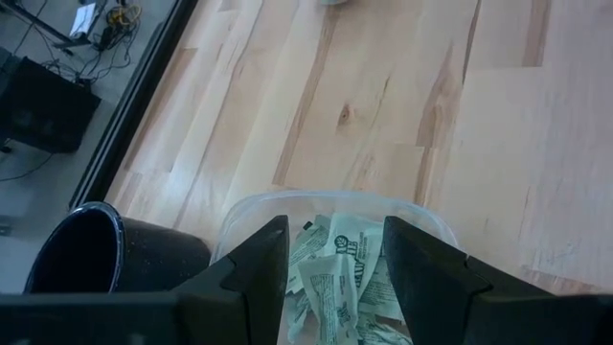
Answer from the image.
The camera's distance to the black cup near (78,250) comes out to 228 mm.
Looking through the camera, the spot at (325,293) is about 190 mm away.
Relative to the camera, the spot at (572,109) sits at a depth of 180 mm.
The spot at (426,307) is at a depth of 76 mm.
The estimated depth of the spot at (40,91) from the camera is 2009 mm.
Looking through the camera, the spot at (59,18) is about 2953 mm away.
The camera is separated from the spot at (397,329) by 177 mm.
From the lens, the spot at (270,262) is about 77 mm away.
